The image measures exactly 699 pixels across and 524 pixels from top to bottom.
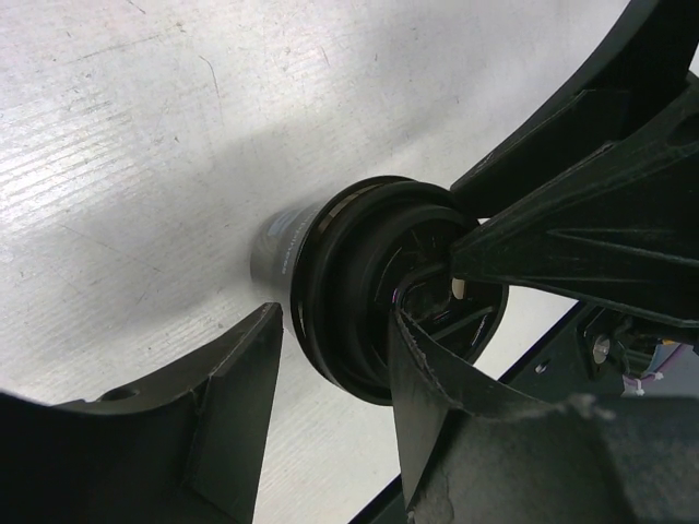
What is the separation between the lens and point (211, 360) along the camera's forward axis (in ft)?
0.307

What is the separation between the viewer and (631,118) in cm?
14.9

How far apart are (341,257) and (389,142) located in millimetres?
153

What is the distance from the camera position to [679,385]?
1.799 feet

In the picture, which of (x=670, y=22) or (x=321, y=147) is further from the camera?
(x=321, y=147)

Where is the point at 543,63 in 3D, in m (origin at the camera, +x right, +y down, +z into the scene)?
(0.160, -0.165, 0.346)

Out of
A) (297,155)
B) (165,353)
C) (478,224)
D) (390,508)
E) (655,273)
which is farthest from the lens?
(390,508)

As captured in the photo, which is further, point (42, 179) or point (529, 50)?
point (529, 50)

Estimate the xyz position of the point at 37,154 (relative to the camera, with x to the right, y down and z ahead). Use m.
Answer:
(-0.134, -0.049, 0.184)

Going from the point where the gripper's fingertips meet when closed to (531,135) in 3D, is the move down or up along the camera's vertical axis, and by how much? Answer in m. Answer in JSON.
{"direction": "up", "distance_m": 0.066}

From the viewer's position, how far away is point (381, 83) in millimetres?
270

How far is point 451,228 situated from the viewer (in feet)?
0.526

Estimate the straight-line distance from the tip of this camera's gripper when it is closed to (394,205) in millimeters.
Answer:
45

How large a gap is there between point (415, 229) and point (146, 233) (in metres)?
0.136

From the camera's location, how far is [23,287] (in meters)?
0.186

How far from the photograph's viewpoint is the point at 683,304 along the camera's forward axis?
0.129 meters

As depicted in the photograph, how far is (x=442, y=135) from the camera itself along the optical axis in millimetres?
300

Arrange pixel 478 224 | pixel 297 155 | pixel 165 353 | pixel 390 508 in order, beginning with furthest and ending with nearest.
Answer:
1. pixel 390 508
2. pixel 297 155
3. pixel 165 353
4. pixel 478 224

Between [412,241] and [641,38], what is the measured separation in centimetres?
9.6

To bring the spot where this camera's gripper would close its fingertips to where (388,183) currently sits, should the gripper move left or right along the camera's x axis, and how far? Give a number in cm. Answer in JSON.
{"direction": "right", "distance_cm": 2.0}

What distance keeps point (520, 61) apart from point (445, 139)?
0.332 feet

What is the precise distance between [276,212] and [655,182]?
179 millimetres

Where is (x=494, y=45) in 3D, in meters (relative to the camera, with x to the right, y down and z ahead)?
(0.109, -0.164, 0.315)

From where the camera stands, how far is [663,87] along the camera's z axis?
0.470 ft

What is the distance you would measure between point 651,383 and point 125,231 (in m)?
0.578

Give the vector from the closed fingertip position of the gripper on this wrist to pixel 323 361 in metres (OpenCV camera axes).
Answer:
(-0.003, 0.017, 0.004)

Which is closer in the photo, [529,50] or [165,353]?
[165,353]
